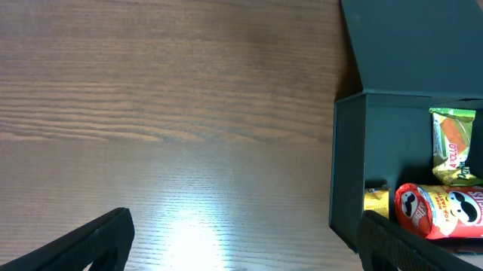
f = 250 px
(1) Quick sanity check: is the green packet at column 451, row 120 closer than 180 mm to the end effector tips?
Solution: No
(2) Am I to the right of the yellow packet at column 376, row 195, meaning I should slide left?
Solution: No
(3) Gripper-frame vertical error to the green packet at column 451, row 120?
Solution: Down 5.6 cm
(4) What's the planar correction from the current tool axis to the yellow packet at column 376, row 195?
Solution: Right 17.7 cm / down 14.2 cm
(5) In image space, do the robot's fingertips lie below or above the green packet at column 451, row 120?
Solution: Below
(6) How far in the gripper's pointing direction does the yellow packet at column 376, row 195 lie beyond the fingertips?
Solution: Approx. 18.7 cm
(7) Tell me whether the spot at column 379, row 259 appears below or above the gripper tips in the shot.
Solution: Below
